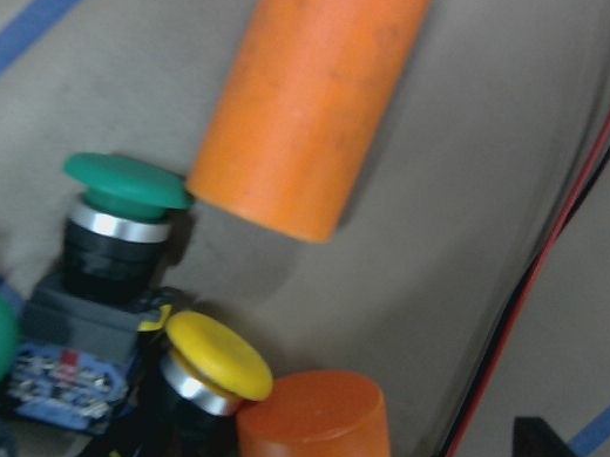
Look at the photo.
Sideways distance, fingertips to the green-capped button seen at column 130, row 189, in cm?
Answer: Left 6 centimetres
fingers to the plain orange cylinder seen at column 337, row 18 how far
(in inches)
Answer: About 5 inches
